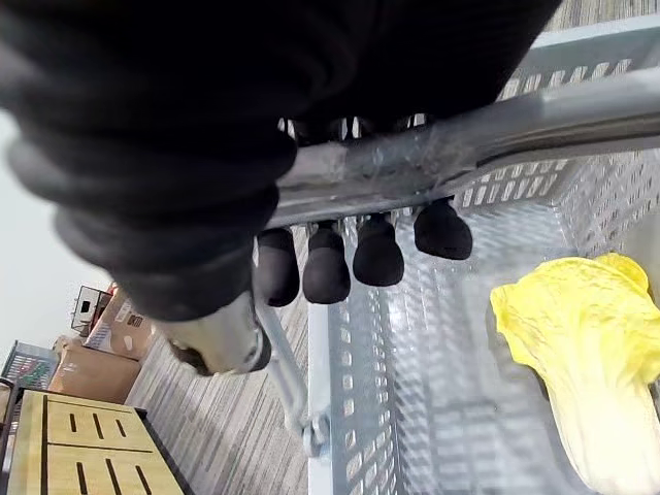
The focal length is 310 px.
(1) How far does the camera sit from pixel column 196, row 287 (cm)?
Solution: That's 6.2 centimetres.
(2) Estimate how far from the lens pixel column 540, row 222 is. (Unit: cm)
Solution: 32.8 centimetres from the camera.
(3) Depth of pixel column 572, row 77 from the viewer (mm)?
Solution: It's 217 millimetres away.
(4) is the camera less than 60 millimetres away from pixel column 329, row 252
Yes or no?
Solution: no
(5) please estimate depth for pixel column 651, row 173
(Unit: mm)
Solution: Around 206 millimetres.
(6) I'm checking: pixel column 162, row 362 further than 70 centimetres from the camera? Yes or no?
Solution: yes
